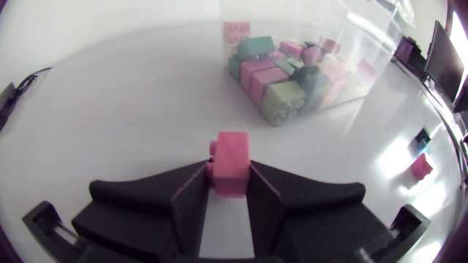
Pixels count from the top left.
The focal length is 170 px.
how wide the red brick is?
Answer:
around 25 mm
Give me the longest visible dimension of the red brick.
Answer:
around 41 mm
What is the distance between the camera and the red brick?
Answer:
around 90 mm
